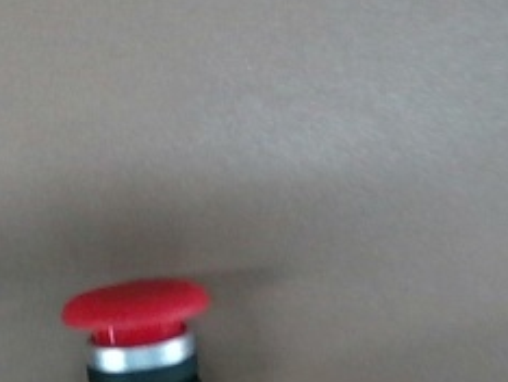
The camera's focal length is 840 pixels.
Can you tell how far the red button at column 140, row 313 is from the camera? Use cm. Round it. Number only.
22
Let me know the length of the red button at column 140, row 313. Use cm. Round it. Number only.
4
